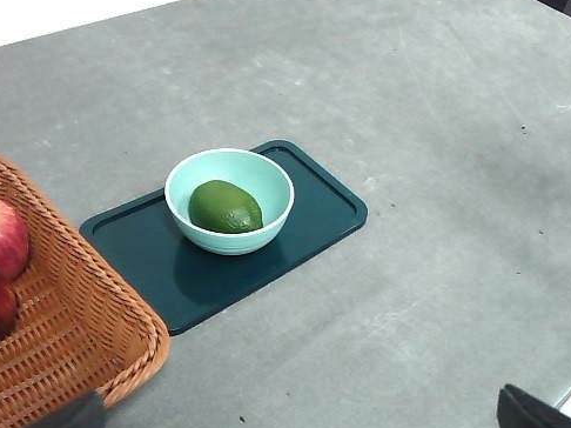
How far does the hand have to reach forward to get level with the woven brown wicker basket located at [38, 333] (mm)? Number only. 290
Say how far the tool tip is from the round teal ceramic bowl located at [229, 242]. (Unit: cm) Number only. 37.0
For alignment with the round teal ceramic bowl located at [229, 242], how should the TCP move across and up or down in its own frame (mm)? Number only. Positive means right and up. [-68, -71]
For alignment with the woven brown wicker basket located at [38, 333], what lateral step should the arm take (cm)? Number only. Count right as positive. -21.9
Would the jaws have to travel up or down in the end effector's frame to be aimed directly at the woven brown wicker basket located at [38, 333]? down
